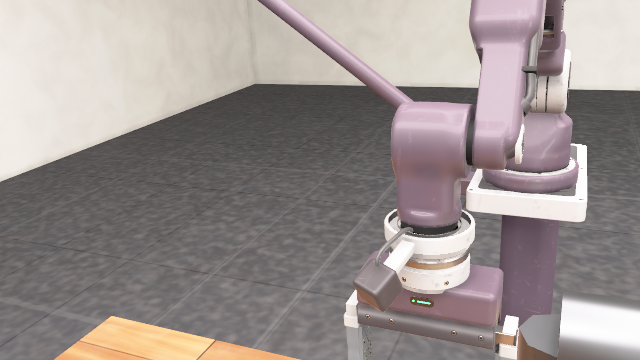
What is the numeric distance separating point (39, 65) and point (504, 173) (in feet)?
14.45

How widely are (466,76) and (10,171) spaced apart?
4.52 meters

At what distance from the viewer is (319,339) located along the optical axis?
210.3 cm

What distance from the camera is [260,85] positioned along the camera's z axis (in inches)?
282.41

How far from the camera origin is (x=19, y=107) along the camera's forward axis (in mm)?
4221

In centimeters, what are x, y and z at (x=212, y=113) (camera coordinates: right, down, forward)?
(-110.7, -68.5, 582.3)

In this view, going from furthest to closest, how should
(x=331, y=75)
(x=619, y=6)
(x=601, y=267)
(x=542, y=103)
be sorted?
(x=331, y=75)
(x=619, y=6)
(x=601, y=267)
(x=542, y=103)

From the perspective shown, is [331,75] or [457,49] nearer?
[457,49]

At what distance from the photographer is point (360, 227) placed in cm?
300.1

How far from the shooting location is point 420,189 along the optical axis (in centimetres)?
41.4

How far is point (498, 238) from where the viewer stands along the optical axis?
9.125 feet

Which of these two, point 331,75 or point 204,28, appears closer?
point 204,28

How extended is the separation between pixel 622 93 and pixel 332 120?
286.3cm

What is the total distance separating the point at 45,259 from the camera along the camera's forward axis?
2.88 m

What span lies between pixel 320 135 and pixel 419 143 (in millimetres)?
4384

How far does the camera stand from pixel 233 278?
2573 mm

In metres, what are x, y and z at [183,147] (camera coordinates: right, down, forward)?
(-1.130, -0.269, 4.684)

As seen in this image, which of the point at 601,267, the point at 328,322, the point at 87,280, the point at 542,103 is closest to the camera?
the point at 542,103

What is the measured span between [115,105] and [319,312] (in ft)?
11.78

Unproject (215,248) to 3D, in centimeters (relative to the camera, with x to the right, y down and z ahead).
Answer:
(-53.1, 34.8, 287.4)

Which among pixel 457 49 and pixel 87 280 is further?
pixel 457 49

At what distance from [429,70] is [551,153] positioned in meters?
5.81

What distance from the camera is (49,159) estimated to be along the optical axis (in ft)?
14.78
